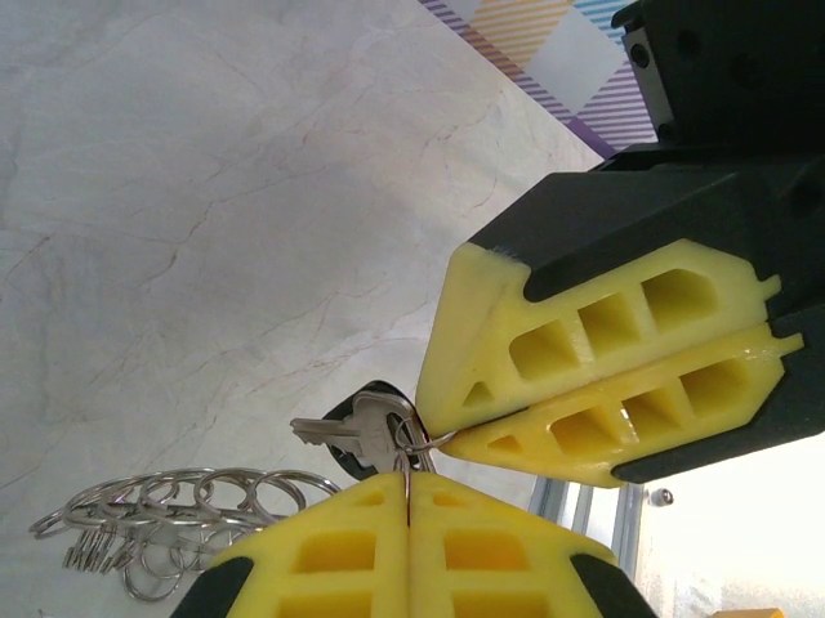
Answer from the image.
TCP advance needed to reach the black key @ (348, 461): 32 mm
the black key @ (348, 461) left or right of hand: Left
